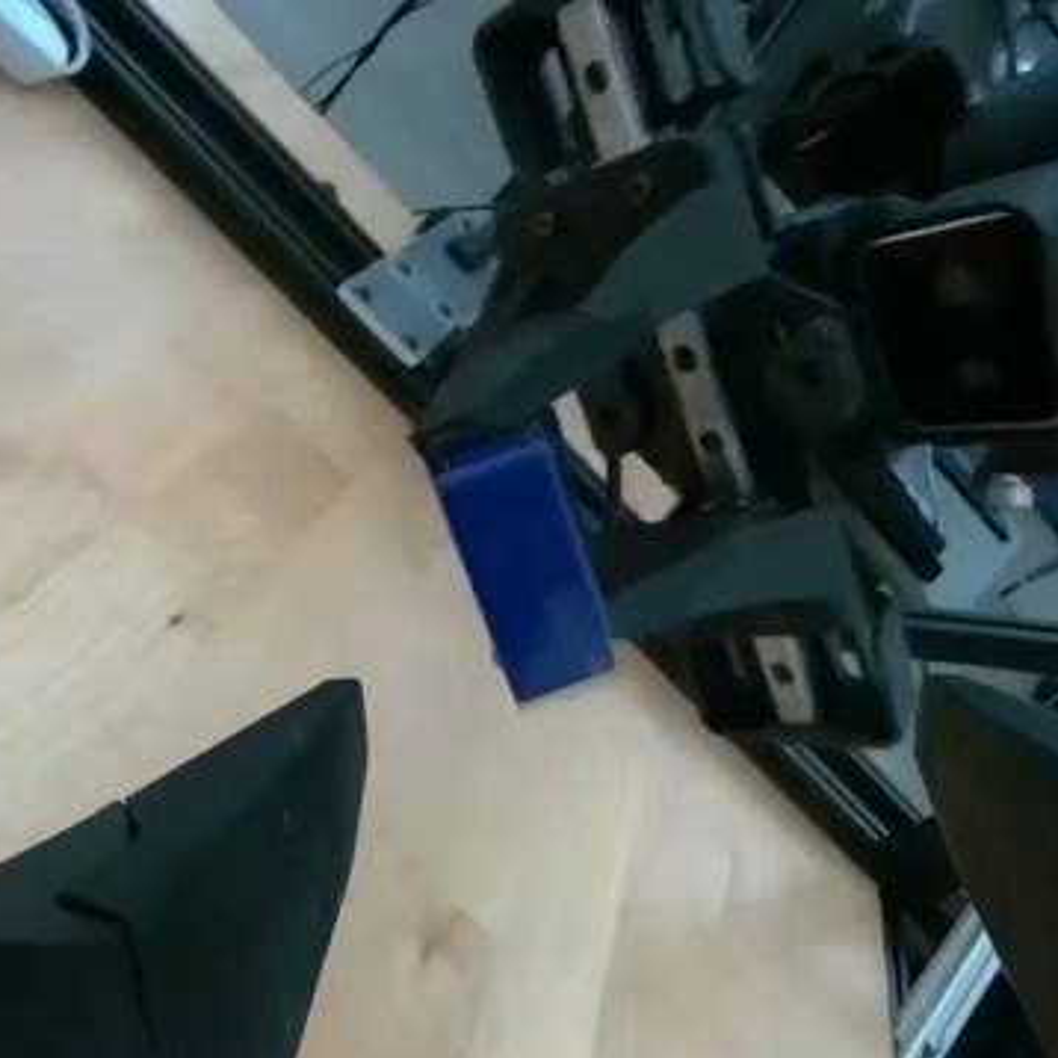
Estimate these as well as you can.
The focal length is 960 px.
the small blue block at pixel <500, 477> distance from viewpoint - 5.2 in
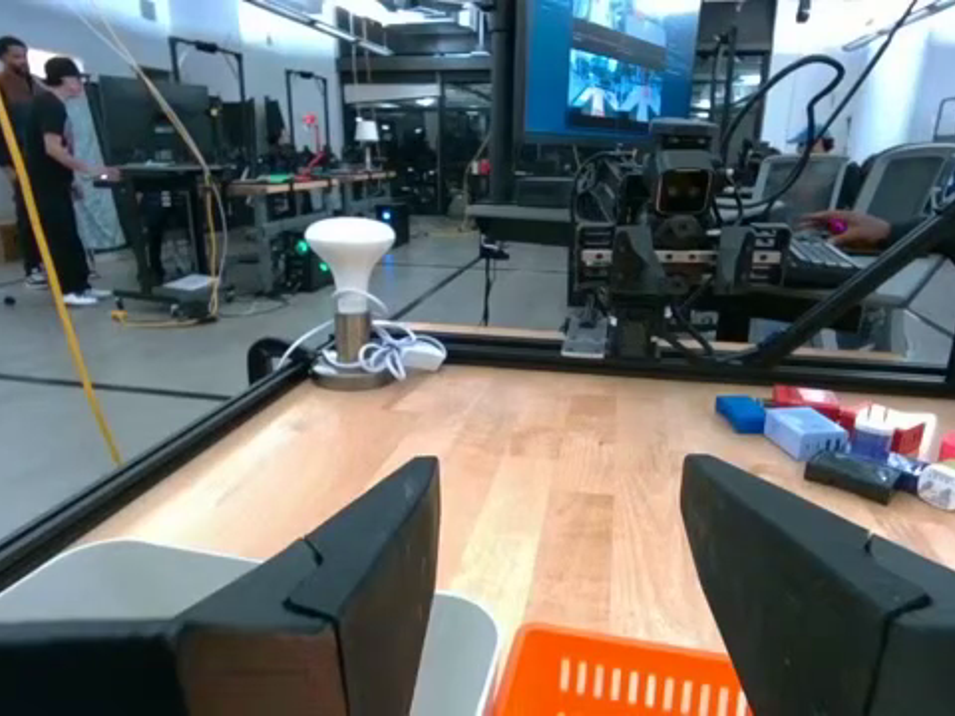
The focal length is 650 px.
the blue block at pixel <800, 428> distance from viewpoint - 21.4 in
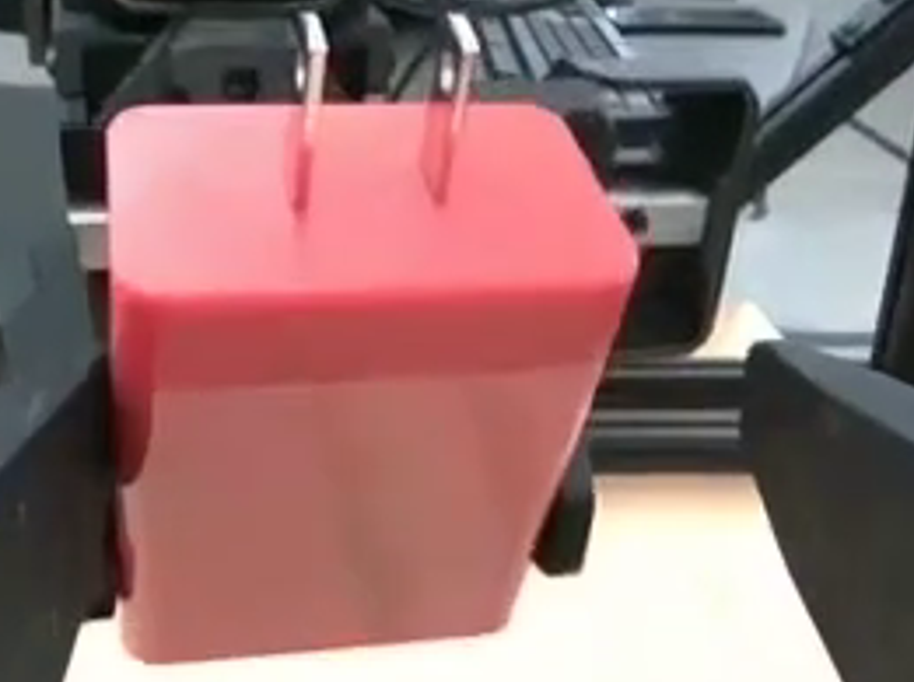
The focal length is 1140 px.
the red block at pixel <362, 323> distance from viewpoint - 3.8 in
